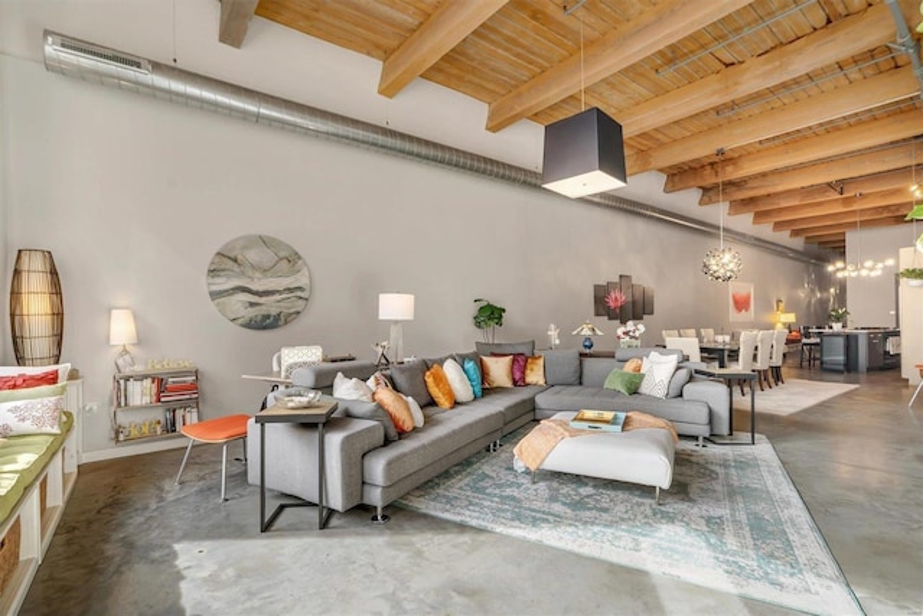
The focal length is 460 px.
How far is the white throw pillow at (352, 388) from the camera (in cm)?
346.1
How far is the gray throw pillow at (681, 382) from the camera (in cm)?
476.2
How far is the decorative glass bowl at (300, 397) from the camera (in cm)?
292.7
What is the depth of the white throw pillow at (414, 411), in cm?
364.1
